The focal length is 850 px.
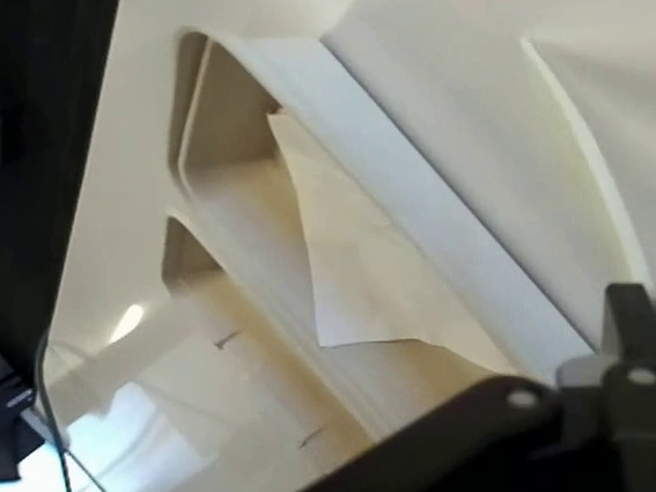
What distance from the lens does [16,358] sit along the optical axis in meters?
7.410

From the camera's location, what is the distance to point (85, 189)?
0.690m

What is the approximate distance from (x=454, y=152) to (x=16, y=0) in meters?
3.005

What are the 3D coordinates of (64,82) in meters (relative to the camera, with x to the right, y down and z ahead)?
(-0.886, -0.563, 3.182)

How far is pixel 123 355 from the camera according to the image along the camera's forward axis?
94.4 centimetres

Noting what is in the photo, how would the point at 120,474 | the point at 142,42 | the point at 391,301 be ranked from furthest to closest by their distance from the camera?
the point at 120,474, the point at 142,42, the point at 391,301

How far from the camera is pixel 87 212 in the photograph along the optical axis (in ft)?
2.370

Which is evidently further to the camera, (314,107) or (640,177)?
(314,107)

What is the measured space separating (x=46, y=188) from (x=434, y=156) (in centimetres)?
392.9

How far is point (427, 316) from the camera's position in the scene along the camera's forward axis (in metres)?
0.399

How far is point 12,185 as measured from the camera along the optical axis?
4.419 m

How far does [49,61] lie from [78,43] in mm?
314

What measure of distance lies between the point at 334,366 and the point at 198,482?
68.1cm

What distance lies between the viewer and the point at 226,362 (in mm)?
585

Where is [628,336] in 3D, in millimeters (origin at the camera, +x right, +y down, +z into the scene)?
(51, 15, 137)

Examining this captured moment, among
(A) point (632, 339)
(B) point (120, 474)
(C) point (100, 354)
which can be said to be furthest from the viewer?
(B) point (120, 474)

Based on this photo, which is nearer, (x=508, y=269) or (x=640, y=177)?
(x=640, y=177)

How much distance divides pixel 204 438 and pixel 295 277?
0.518 metres

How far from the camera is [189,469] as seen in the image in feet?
3.487

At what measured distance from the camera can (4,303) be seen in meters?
6.354

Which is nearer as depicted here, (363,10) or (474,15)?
(474,15)

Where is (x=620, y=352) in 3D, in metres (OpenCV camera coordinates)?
(0.048, 0.017, 0.133)
